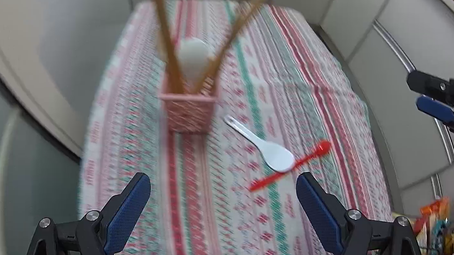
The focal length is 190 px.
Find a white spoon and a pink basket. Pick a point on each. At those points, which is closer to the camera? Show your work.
White spoon: at (278, 158), depth ≈ 31.5 cm
Pink basket: at (189, 112), depth ≈ 25.8 cm
Compare the depths: 25.8 < 31.5
Answer: pink basket
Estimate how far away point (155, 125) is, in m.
0.313
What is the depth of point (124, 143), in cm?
28.8
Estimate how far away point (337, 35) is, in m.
0.965
